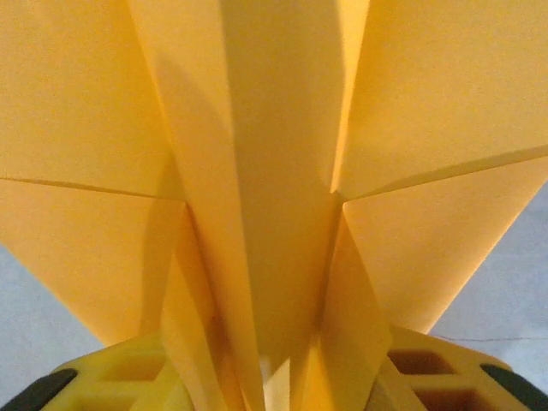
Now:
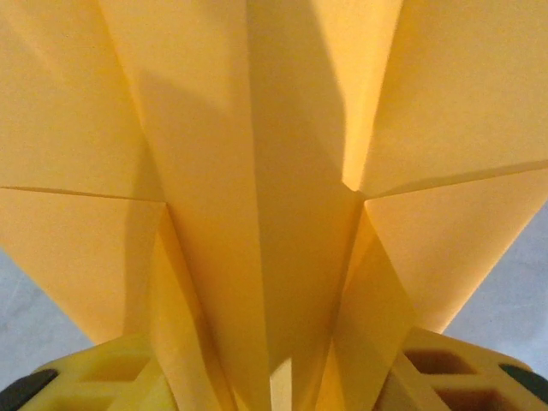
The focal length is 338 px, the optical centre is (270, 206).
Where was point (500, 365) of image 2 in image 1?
on the gripper
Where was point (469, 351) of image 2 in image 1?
on the gripper
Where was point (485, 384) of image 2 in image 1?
on the gripper
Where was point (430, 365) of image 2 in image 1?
on the gripper
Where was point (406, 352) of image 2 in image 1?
on the gripper
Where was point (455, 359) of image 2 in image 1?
on the gripper
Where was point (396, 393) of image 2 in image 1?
on the gripper
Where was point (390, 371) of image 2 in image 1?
on the gripper
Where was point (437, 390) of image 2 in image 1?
on the gripper
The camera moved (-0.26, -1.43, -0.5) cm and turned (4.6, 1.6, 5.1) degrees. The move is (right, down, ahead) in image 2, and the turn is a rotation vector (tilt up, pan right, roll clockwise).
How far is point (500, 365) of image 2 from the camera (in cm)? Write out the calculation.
In image 1: it moves with the camera, so can't triangulate
Estimated depth ≈ 6.2 cm
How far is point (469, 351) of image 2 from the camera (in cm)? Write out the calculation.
In image 1: it moves with the camera, so can't triangulate
Estimated depth ≈ 6.8 cm
